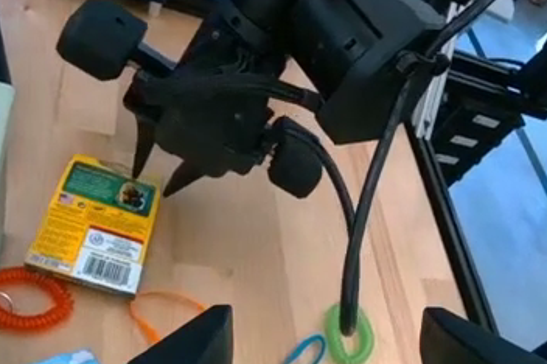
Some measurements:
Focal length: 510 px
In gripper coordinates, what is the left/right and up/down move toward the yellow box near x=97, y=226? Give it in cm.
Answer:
Left 13.3 cm; down 5.3 cm
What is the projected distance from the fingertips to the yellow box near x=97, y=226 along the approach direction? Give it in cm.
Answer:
22.8 cm
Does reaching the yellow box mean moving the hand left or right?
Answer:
Left
